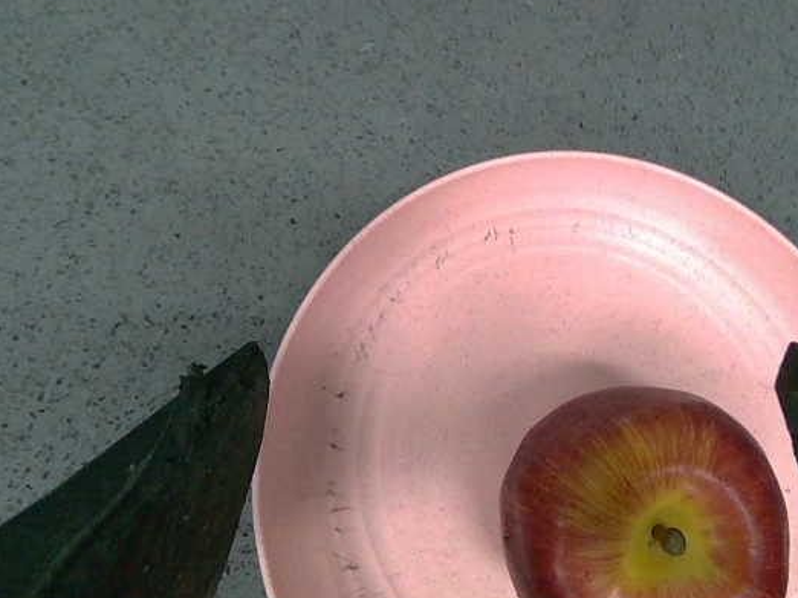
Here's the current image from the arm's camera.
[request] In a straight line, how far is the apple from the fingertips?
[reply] The gap from the gripper tips to the apple is around 3 in.
